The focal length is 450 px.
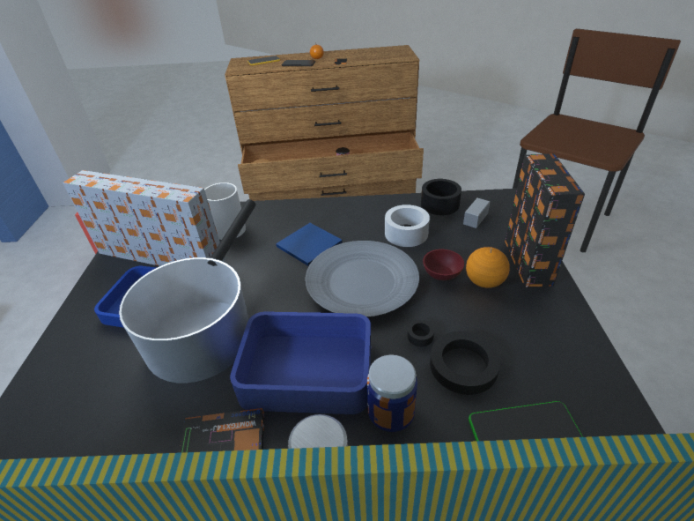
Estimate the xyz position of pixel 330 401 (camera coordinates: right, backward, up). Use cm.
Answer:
(-2.5, -68.2, -21.6)

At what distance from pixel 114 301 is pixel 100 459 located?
2.195 feet

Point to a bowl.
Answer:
(443,264)

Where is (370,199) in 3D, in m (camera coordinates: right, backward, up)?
(0.062, -1.180, 0.161)

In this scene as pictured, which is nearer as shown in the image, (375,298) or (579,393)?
(579,393)

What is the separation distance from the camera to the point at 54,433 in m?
0.701

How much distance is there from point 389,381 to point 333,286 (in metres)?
0.331

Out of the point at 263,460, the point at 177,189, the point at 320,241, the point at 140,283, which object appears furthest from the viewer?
the point at 320,241

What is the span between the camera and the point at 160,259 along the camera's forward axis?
991 mm

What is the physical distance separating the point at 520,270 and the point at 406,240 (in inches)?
9.85

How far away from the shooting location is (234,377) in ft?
2.270

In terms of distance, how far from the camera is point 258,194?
7.175ft

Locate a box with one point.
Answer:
(143, 218)

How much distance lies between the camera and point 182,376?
2.459 ft

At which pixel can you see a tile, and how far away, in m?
(308, 243), 1.030 m

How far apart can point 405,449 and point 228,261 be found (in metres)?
0.770

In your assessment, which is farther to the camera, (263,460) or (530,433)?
(530,433)

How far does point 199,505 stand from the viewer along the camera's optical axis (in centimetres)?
33.5

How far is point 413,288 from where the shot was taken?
34.78 inches

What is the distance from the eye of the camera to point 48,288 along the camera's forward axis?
2.110m
